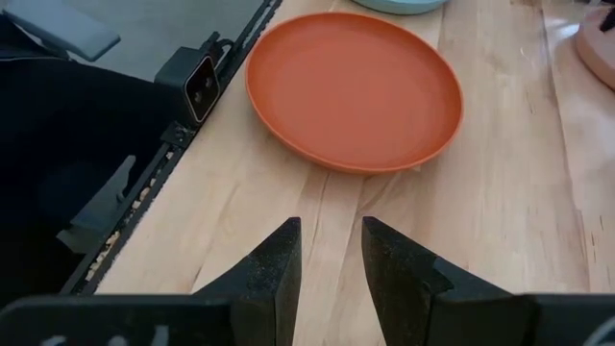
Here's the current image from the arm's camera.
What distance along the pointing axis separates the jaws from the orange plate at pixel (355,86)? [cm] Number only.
21.6
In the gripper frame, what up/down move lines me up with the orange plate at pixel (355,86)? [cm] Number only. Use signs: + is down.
-2.9
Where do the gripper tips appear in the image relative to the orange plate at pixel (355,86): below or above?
below
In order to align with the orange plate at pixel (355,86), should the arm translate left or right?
right
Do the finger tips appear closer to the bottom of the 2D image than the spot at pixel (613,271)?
no
